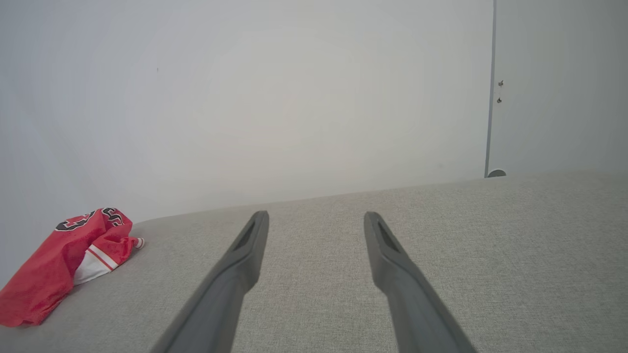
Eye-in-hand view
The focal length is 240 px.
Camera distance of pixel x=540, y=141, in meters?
approx. 0.558m
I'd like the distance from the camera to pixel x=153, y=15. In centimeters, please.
approx. 54.8cm
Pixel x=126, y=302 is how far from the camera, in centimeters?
approx. 31.8cm
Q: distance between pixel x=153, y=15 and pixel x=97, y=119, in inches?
approx. 13.9in
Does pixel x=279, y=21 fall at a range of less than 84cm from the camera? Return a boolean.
true
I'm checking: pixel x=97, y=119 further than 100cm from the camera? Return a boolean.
false
